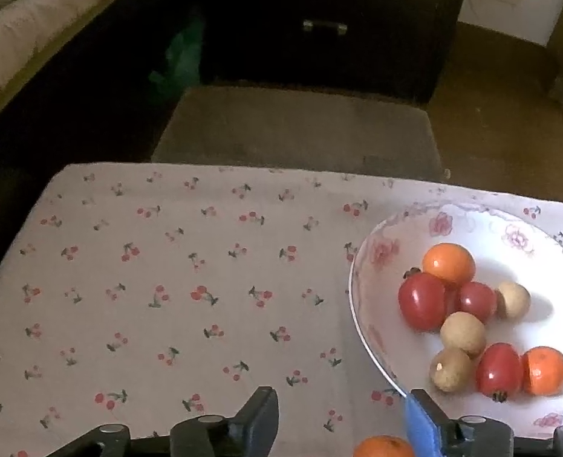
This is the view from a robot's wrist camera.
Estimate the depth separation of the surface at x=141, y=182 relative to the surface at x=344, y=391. 12.0 cm
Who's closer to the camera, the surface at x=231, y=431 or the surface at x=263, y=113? the surface at x=231, y=431
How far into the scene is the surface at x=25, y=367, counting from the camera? 23.9 cm
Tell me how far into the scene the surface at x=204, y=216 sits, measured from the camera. 34.4 cm
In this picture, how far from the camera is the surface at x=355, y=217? 34.9 cm
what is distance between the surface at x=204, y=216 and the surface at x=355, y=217 11.7 cm
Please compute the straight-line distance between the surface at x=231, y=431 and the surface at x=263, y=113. 40.7 cm
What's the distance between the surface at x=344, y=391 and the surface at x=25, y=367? 19.8 cm
